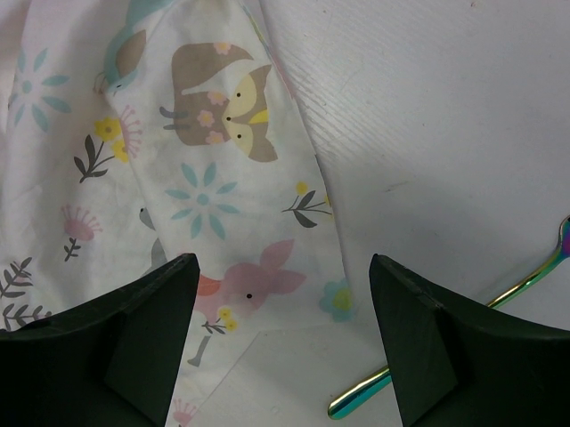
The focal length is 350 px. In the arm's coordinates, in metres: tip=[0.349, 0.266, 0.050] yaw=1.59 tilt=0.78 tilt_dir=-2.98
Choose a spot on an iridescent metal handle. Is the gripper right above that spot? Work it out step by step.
Iridescent metal handle: pixel (523, 285)
Where the gripper would land: (295, 242)
Offset right in the picture ≈ 0.119 m
Offset up in the picture ≈ -0.020 m
Picture right, in the arm's axes = (cos(yaw), sin(yaw)) = (cos(1.59), sin(1.59)) = (-0.019, 1.000)
Picture up, in the arm's axes = (-sin(yaw), cos(yaw)) = (-1.000, -0.019)
Move = offset right × picture right + offset up × picture up = 0.119 × (-0.019, 1.000) + (-0.020) × (-1.000, -0.019) = (0.018, 0.119) m
Target = tip + move = (0.349, 0.266) + (0.018, 0.119) = (0.367, 0.385) m
Length of the move = √(0.018² + 0.119²) = 0.120 m
Lined up (within 0.02 m)? 0.120 ≥ 0.02, so no
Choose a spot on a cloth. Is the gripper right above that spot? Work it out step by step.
Cloth: pixel (179, 177)
Where the gripper would land: (295, 242)
Offset right in the picture ≈ -0.065 m
Offset up in the picture ≈ 0.036 m
Picture right, in the arm's axes = (cos(yaw), sin(yaw)) = (cos(1.59), sin(1.59)) = (-0.019, 1.000)
Picture up, in the arm's axes = (-sin(yaw), cos(yaw)) = (-1.000, -0.019)
Move = offset right × picture right + offset up × picture up = -0.065 × (-0.019, 1.000) + 0.036 × (-1.000, -0.019) = (-0.035, -0.066) m
Target = tip + move = (0.349, 0.266) + (-0.035, -0.066) = (0.314, 0.200) m
Length of the move = √((-0.035)² + (-0.066)²) = 0.075 m
Lined up (within 0.02 m)? 0.075 ≥ 0.02, so no
